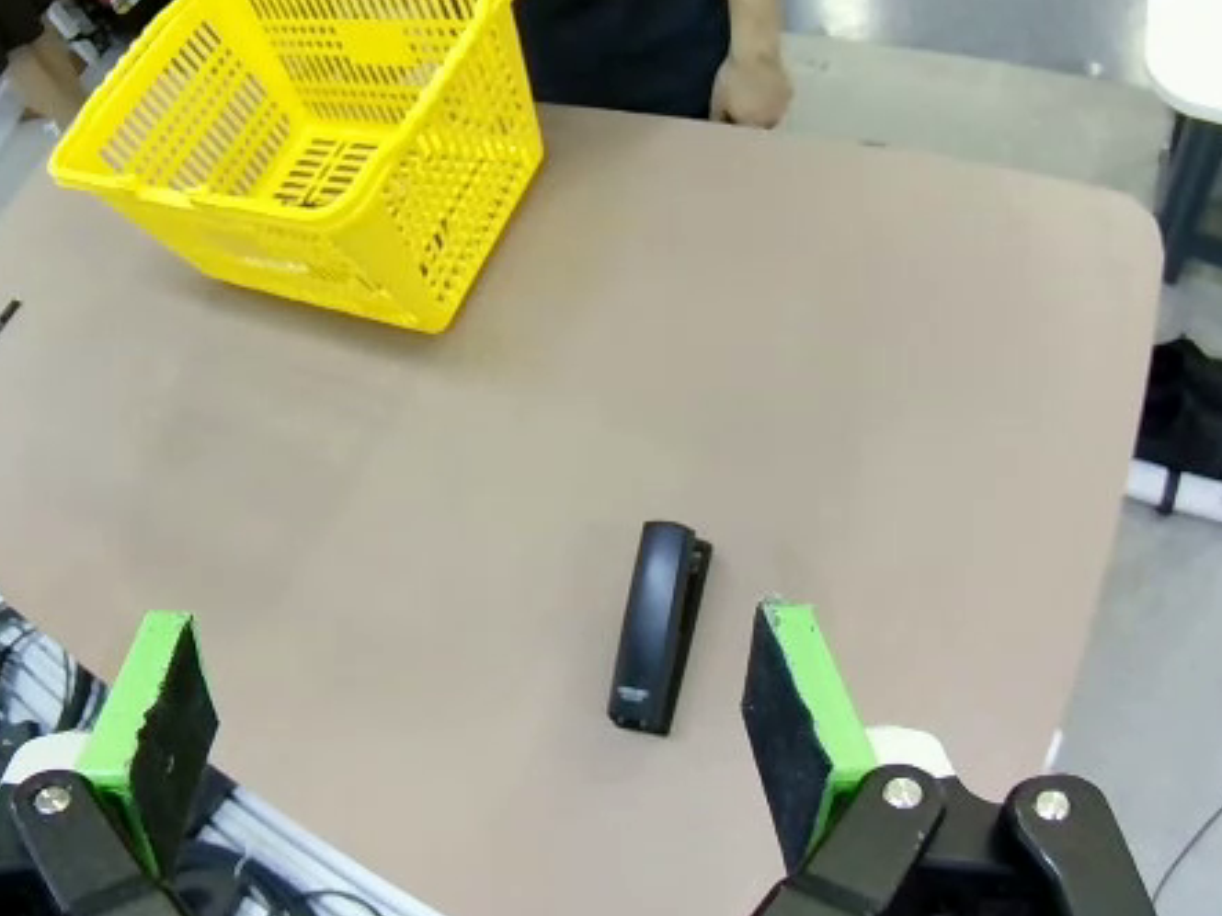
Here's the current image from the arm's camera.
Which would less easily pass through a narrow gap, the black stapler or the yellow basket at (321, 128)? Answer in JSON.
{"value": "the yellow basket"}
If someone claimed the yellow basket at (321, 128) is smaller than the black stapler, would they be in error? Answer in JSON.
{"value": "yes"}
